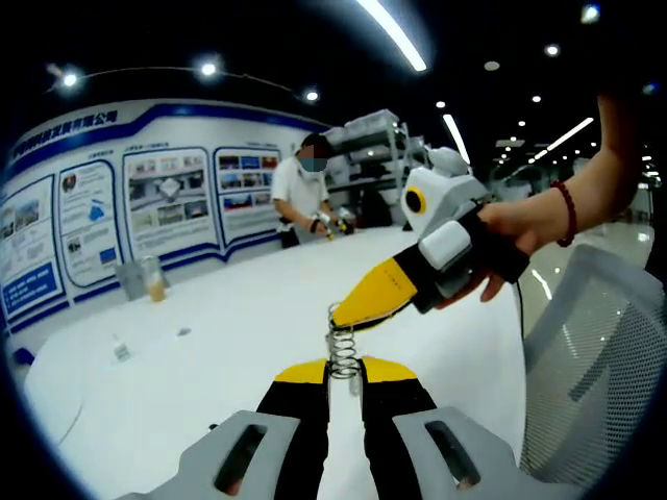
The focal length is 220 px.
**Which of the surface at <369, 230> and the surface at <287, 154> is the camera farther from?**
the surface at <287, 154>

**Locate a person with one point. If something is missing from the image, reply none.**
<303, 192>

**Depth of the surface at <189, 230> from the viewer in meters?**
1.81m

